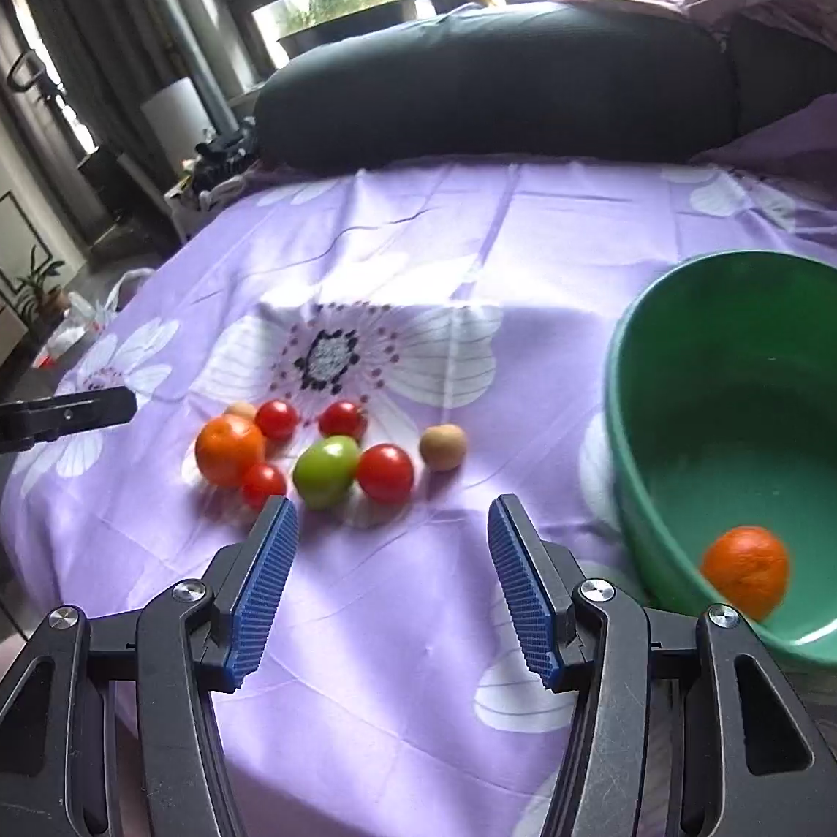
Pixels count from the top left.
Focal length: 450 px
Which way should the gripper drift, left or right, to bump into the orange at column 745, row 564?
right
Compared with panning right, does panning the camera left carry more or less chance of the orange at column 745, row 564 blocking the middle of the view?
less
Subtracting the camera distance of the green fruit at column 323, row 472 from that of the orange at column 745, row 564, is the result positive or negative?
negative
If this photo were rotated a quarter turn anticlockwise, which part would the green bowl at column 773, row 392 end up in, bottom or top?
top
